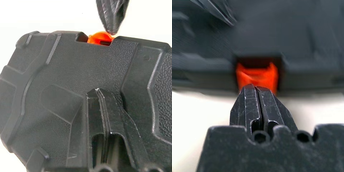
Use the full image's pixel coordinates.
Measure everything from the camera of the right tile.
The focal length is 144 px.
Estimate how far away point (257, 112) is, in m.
0.064
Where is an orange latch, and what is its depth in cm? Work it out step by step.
Position in the image: (257, 75)
Edge pixels: (235, 73), (278, 78)
Size in pixels = sqrt((278 - 235)^2 + (78 - 73)^2) = 43 px
Real size ≈ 3.3 cm
Depth = focal length * real size / size in pixels = 144 * 3.3 / 43 = 11.1 cm
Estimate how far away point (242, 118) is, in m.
0.062
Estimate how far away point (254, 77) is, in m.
0.102
